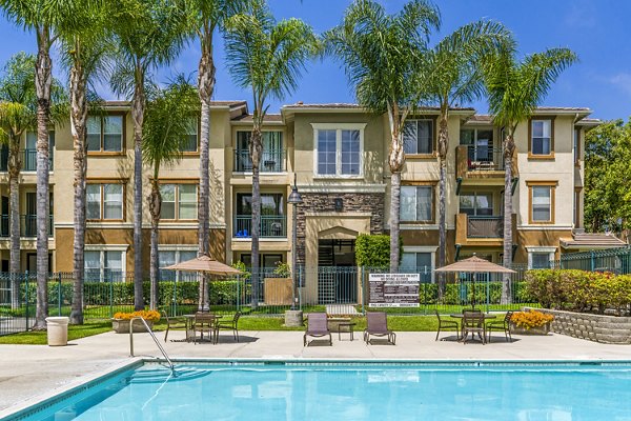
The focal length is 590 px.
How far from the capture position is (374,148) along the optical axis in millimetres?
29422

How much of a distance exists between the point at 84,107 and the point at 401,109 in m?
13.6

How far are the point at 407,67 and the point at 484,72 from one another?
460 centimetres

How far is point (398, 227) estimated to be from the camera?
2459 centimetres

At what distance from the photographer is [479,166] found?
99.7 ft

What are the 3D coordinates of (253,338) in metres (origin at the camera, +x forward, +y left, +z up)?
(18.16, 1.90, -3.94)

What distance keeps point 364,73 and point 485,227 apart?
1031 cm

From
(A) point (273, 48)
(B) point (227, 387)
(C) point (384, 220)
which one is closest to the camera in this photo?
(B) point (227, 387)

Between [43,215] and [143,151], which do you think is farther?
[143,151]

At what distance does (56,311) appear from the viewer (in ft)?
79.0

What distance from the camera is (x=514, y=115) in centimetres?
2667

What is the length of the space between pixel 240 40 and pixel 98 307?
44.6 ft

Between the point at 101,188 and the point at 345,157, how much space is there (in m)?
12.4

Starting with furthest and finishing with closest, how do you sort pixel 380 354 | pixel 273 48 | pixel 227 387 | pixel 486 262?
pixel 273 48, pixel 486 262, pixel 380 354, pixel 227 387

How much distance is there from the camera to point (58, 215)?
29.4 meters

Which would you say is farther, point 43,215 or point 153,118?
point 153,118

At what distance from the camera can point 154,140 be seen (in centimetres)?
2545

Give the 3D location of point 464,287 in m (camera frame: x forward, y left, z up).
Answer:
(27.70, -7.00, -3.63)

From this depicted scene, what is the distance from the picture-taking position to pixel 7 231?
101ft

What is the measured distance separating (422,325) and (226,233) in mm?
12426

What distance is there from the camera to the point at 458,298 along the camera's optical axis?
27500mm

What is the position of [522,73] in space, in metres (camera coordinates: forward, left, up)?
(26.80, -9.40, 6.24)
